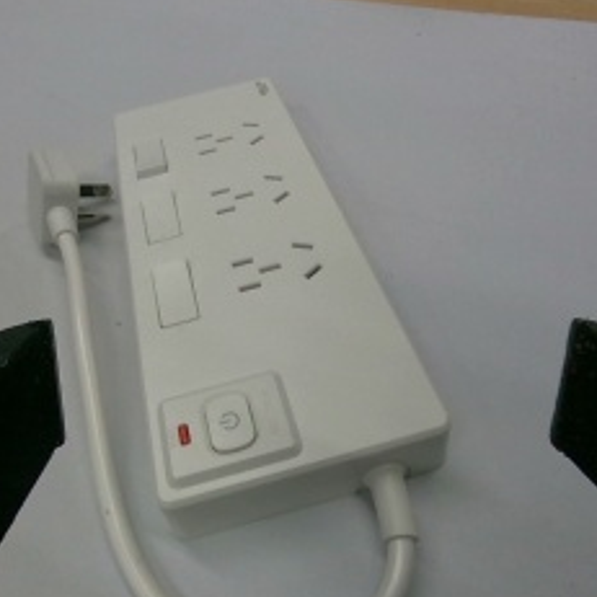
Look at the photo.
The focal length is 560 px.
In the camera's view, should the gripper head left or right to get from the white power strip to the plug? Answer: left
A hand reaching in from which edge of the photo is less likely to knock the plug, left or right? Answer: right
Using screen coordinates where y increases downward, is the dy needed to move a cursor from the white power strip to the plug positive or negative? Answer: negative
